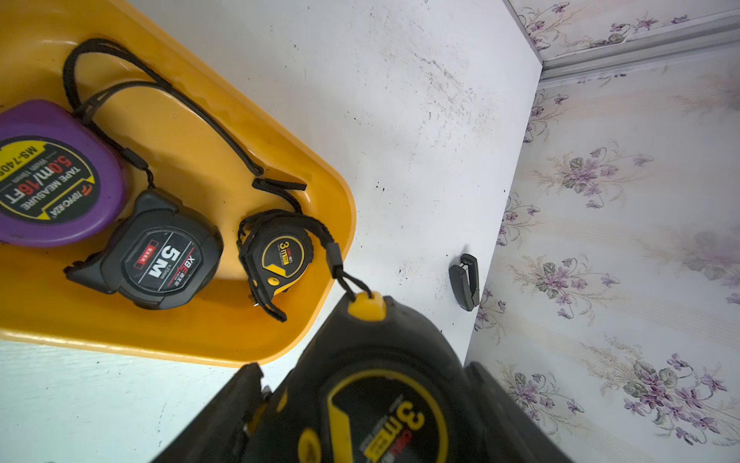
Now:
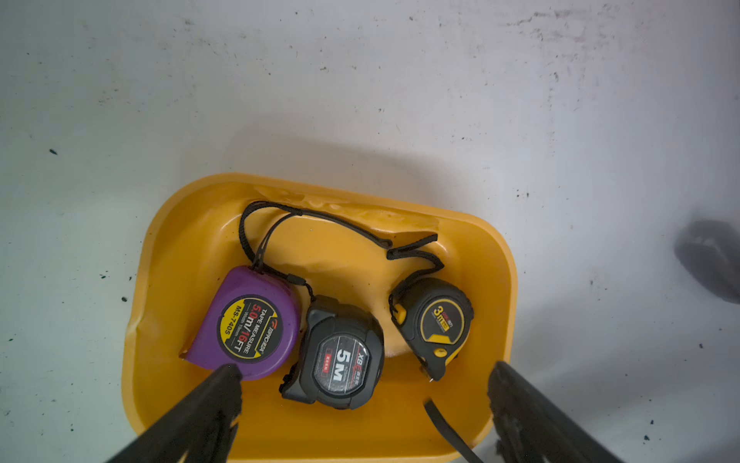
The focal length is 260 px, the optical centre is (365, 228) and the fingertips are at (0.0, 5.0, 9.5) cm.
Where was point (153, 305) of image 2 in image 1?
out of view
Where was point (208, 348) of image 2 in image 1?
out of view
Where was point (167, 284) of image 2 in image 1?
out of view
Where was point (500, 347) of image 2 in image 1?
[321, 292]
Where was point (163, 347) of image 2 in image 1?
out of view
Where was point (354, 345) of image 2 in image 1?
[188, 246]
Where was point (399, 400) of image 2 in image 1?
[217, 318]
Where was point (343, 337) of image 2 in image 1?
[177, 234]
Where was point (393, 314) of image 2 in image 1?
[240, 237]
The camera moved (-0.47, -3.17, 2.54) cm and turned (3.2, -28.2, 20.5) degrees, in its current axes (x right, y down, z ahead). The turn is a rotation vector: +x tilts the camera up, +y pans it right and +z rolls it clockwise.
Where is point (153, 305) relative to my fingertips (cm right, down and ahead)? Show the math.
Same point in image 1: out of view, so can't triangulate
Depth ~ 15.6 cm
Right of the camera ~ -12.8 cm
Down from the camera ~ 4.3 cm
Offset = (right, down, depth) - fingertips = (-12.8, 4.3, 15.6) - (0.0, 5.0, 9.5) = (-12.8, -0.7, 6.1) cm
Would the fingertips close on that exact spot? no
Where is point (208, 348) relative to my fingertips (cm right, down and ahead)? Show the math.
Same point in image 1: out of view, so can't triangulate
Depth ~ 18.0 cm
Right of the camera ~ -10.9 cm
Down from the camera ~ 7.8 cm
Offset = (right, down, depth) - fingertips = (-10.9, 7.8, 18.0) - (0.0, 5.0, 9.5) = (-10.9, 2.8, 8.5) cm
Would the fingertips close on that exact spot? no
